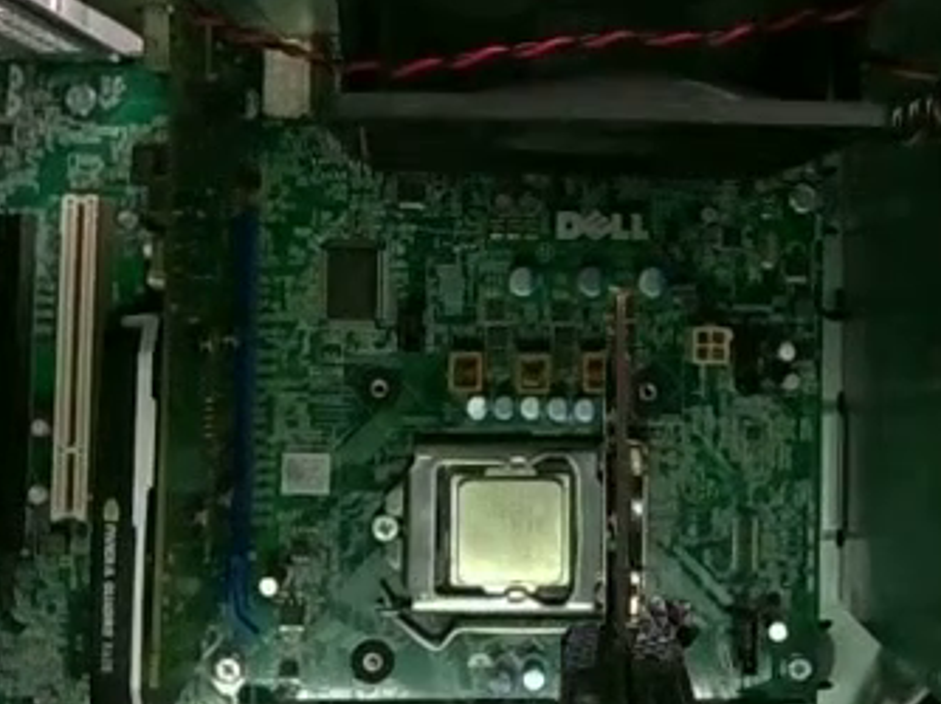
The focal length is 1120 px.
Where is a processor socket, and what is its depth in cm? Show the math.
Location: (508, 511)
Edges: (505, 440), (505, 615)
Size in pixels = 615 − 440 = 175 px
True size ≈ 4.8 cm
Depth = focal length × true size / size in pixels = 1120 × 4.8 / 175 = 30.7 cm
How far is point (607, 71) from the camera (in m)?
0.173
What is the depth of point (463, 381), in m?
0.308
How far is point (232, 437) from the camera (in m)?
0.290
